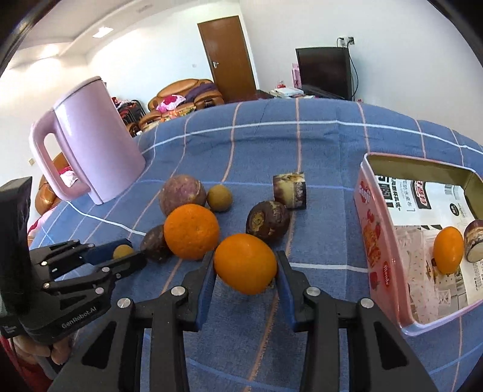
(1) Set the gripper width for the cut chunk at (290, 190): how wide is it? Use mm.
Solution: 28 millimeters.
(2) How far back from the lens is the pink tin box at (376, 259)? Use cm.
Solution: 10 centimeters.
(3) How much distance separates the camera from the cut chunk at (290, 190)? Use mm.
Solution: 155 millimeters.
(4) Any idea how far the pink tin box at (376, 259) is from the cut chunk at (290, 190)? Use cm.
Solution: 9 centimeters.
